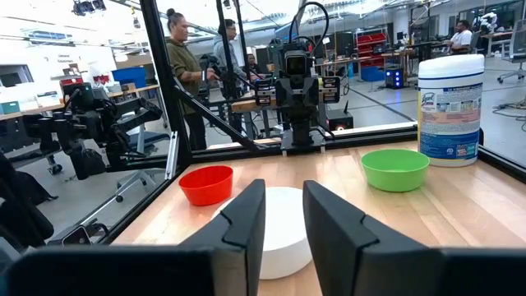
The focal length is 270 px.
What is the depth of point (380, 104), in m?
4.465
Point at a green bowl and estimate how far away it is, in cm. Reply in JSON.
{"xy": [386, 173], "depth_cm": 47.3}
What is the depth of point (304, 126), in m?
0.748
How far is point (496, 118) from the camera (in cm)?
328.4
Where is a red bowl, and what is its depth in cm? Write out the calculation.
Position in the image: (209, 192)
Opposite edges: (183, 192), (232, 180)
Size in the image = sqrt((232 - 183)^2 + (192 - 180)^2) = 50 px
Physical size ≈ 10.1 cm
Distance = focal length * physical size / size in the image = 270 * 10.1 / 50 = 54.5 cm
